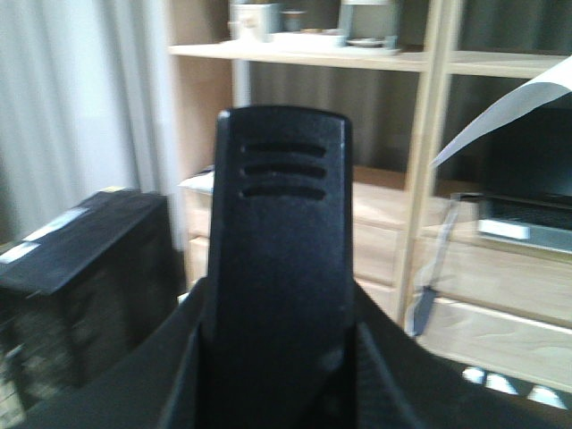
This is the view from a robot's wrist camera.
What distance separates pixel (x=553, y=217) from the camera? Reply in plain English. The camera depth at pixel (x=553, y=217) is 37.2 in.
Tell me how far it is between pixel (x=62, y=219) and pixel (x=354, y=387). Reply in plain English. The Euclidean distance from pixel (x=62, y=219) to pixel (x=354, y=387) measures 54.9 in.
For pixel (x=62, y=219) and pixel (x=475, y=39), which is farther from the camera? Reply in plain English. Seen from the camera, of pixel (x=62, y=219) and pixel (x=475, y=39) the further one is pixel (x=62, y=219).
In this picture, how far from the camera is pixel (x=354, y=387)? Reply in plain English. The estimated depth of pixel (x=354, y=387) from the camera is 2.8 in.
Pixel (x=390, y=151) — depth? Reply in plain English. From the viewpoint of this photo, pixel (x=390, y=151) is 50.8 in away.
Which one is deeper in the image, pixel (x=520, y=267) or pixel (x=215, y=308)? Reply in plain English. Of pixel (x=215, y=308) and pixel (x=520, y=267), the one sitting further away is pixel (x=520, y=267).
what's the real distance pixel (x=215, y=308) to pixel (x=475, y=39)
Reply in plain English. Going straight from pixel (x=215, y=308) to pixel (x=475, y=39) covers 46.7 in.
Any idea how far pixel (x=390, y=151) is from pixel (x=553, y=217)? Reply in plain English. A string stretched from pixel (x=390, y=151) to pixel (x=553, y=217) would measure 18.3 in.
